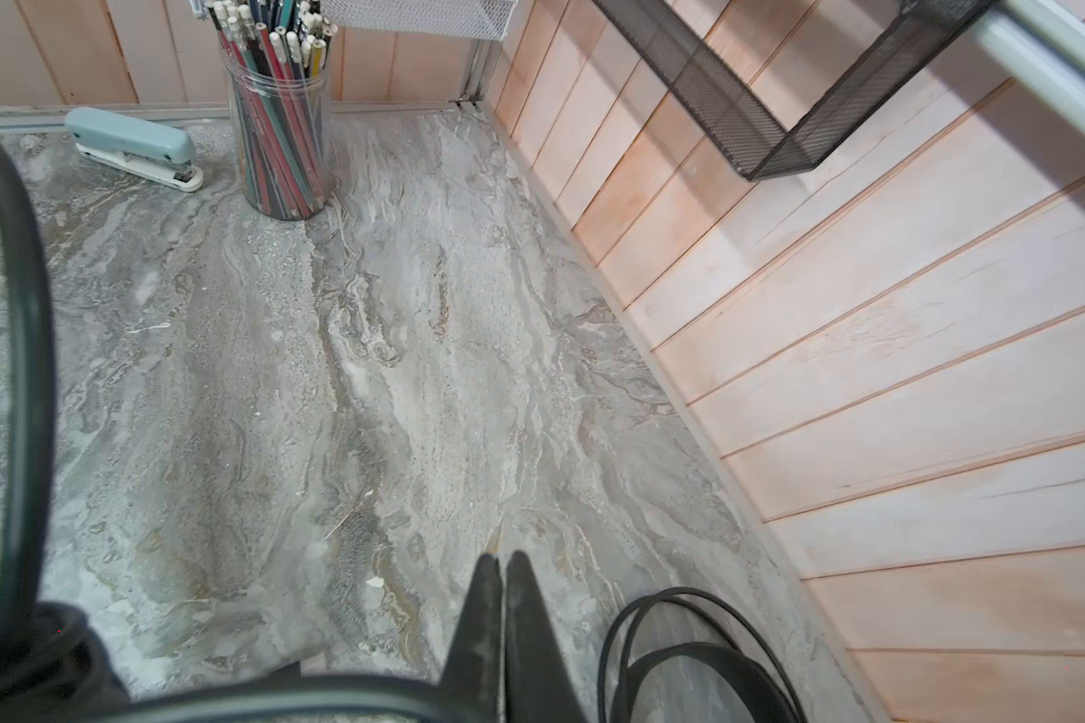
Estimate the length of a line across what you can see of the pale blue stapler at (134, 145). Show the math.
Real span ≈ 5.3 cm
Edges: (126, 171), (143, 120)
Span in the image = √((143 - 126)² + (171 - 120)²) = 54 px
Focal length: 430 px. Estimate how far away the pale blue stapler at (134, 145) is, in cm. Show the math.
Distance = focal length · real span / span in the image = 430 · 5.3 / 54 = 42.2 cm
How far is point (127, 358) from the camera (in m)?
0.345
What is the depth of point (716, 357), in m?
0.508
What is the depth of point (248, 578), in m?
0.306
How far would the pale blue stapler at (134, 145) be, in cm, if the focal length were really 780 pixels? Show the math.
Distance = focal length · real span / span in the image = 780 · 5.3 / 54 = 76.6 cm
